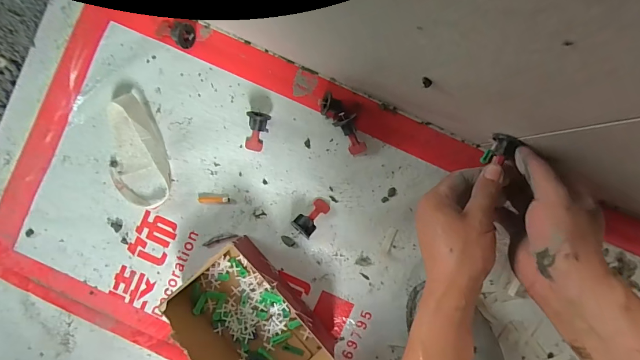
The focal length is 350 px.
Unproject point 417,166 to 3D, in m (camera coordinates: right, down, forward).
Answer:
(0.129, -0.018, 0.461)

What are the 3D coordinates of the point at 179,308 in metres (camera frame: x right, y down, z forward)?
(-0.177, 0.162, 0.438)

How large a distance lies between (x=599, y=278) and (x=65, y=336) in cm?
64.0

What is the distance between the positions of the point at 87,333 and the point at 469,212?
0.53 m

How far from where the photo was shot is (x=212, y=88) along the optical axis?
0.47 meters

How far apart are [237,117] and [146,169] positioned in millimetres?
147

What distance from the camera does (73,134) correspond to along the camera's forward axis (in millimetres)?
478

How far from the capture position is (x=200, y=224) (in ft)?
1.56

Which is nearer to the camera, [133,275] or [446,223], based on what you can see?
[446,223]

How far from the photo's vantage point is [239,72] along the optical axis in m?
0.47

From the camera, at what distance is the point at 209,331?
46.0cm

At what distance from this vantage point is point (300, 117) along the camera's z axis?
466 millimetres

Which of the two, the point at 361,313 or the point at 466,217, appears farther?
the point at 361,313

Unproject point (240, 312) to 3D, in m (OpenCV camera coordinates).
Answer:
(-0.108, 0.179, 0.470)

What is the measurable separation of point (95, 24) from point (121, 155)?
7.28 inches

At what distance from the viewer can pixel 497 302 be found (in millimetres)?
464

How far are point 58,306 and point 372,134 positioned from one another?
0.50 m

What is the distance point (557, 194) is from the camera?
1.032 feet

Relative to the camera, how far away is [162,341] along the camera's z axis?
0.49m

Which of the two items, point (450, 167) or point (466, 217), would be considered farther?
point (450, 167)

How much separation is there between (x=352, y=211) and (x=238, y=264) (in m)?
0.17
